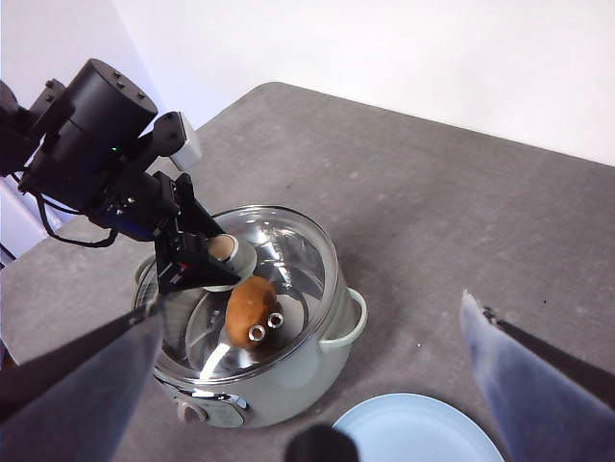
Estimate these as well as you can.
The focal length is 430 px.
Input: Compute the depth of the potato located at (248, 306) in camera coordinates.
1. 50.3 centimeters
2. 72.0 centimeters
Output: 1. 50.3 centimeters
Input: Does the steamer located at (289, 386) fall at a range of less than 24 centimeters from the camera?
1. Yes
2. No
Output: 2. No
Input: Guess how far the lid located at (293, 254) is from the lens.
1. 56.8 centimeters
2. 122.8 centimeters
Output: 1. 56.8 centimeters
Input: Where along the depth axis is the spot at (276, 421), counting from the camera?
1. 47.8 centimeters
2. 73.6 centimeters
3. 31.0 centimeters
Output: 1. 47.8 centimeters
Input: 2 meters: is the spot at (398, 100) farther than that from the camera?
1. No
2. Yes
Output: 1. No
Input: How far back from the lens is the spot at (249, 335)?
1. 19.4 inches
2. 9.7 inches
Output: 1. 19.4 inches
